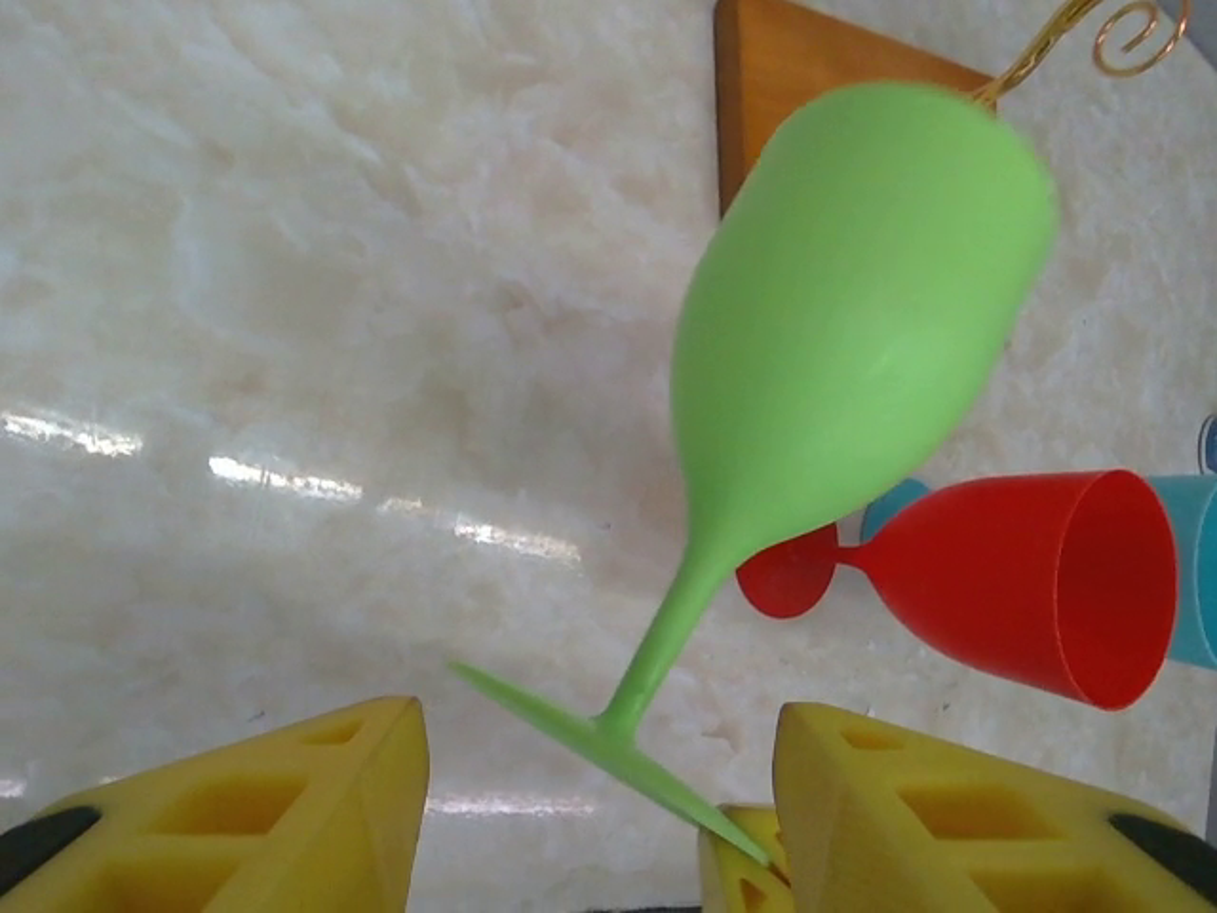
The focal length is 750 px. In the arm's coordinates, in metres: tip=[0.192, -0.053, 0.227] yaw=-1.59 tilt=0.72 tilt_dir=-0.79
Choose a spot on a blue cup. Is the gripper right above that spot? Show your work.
Blue cup: pixel (1189, 495)
Spot straight below the gripper: (298, 569)
Gap right in the image: about 0.312 m
Gap up in the image: about 0.030 m
Image right, in the arm's axes = (cos(yaw), sin(yaw)) = (cos(-1.59), sin(-1.59)) = (-0.019, -1.000)
Image up, in the arm's axes = (-sin(yaw), cos(yaw)) = (1.000, -0.019)
Move = gap right * image right + gap up * image up = 0.312 * (-0.019, -1.000) + 0.030 * (1.000, -0.019) = (0.024, -0.313) m
New position = tip + move = (0.192, -0.053) + (0.024, -0.313) = (0.216, -0.366) m
Length of the move = sqrt(0.024^2 + (-0.313)^2) = 0.314 m
Lined up (within 0.02 m)? 0.314 >= 0.02, so no
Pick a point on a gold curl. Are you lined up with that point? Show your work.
Gold curl: pixel (1020, 75)
Spot straight below the gripper: (298, 569)
Gap right in the image: about 0.300 m
Gap up in the image: about 0.229 m
Image right, in the arm's axes = (cos(yaw), sin(yaw)) = (cos(-1.59), sin(-1.59)) = (-0.019, -1.000)
Image up, in the arm's axes = (-sin(yaw), cos(yaw)) = (1.000, -0.019)
Move = gap right * image right + gap up * image up = 0.300 * (-0.019, -1.000) + 0.229 * (1.000, -0.019) = (0.223, -0.304) m
New position = tip + move = (0.192, -0.053) + (0.223, -0.304) = (0.415, -0.357) m
Length of the move = sqrt(0.223^2 + (-0.304)^2) = 0.377 m
Lined up (within 0.02 m)? 0.377 >= 0.02, so no
